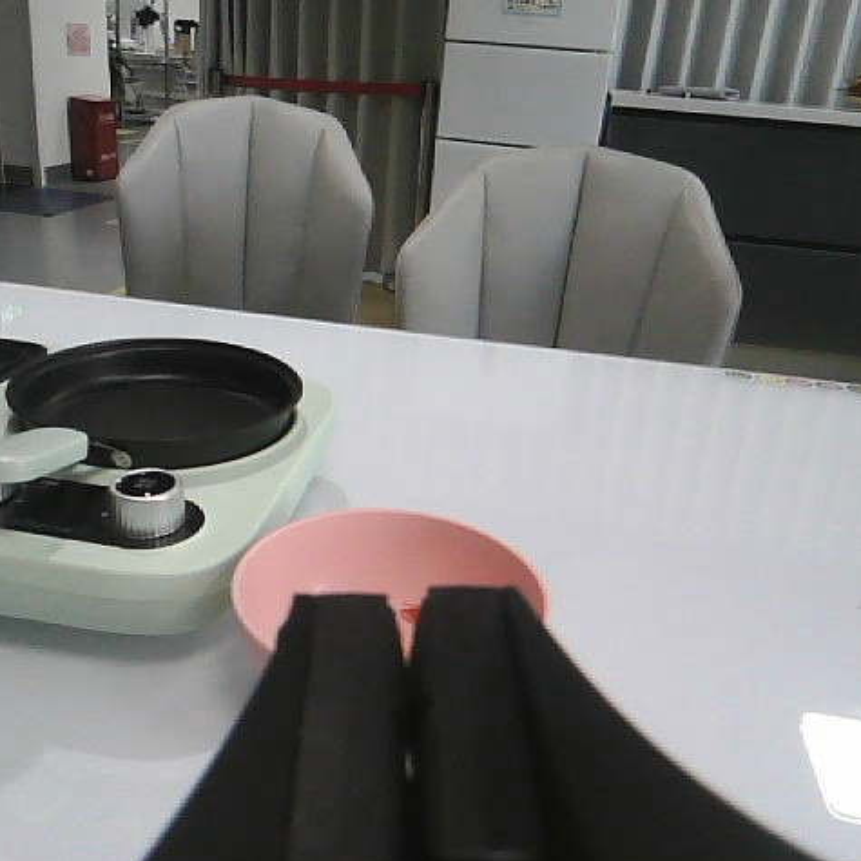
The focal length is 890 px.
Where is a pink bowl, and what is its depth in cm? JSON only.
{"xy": [388, 577], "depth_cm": 42.7}
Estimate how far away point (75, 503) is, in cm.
41.1
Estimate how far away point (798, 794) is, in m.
0.359
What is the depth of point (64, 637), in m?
0.418
